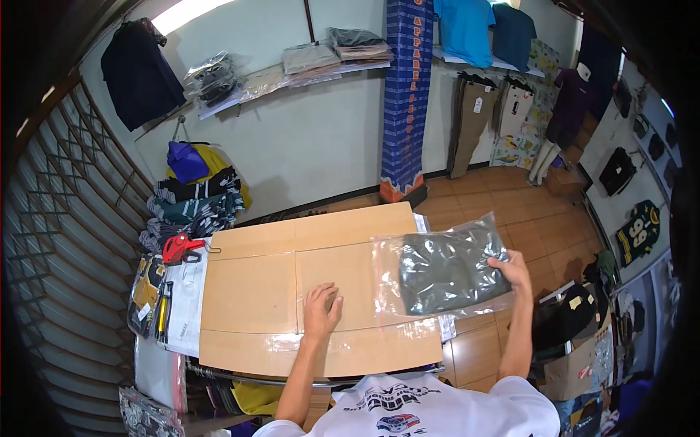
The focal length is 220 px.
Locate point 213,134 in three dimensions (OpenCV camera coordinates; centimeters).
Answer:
(-98.5, -66.4, 135.3)

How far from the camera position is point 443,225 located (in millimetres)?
1547

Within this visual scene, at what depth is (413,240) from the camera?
0.627m

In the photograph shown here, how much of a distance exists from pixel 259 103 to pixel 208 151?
0.473 metres

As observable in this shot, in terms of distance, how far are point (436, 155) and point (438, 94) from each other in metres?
0.562

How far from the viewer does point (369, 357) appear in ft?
1.643

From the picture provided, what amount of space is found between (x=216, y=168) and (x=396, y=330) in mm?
1480

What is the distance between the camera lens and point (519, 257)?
431 mm

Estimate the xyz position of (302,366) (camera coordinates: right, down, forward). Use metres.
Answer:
(-0.105, 0.347, 0.456)

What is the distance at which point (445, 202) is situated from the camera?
1.802 m

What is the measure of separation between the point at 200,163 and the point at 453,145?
1.929 meters

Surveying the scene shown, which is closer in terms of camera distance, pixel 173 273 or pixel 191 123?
pixel 173 273

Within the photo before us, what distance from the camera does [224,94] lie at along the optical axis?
97.6 centimetres

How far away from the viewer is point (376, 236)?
66.9cm

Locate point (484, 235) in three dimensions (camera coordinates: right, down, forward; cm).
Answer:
(37.2, 3.0, 51.7)

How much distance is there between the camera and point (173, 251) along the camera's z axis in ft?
2.322

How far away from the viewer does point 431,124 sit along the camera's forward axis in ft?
5.197

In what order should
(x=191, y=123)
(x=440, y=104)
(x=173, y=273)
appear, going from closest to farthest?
(x=173, y=273)
(x=191, y=123)
(x=440, y=104)

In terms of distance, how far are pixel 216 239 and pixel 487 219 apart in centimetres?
91.2

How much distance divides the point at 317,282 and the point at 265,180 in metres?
1.369

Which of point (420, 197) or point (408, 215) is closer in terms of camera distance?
point (408, 215)

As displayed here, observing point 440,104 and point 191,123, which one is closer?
point 191,123

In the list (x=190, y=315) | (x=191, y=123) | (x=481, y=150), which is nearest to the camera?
(x=190, y=315)
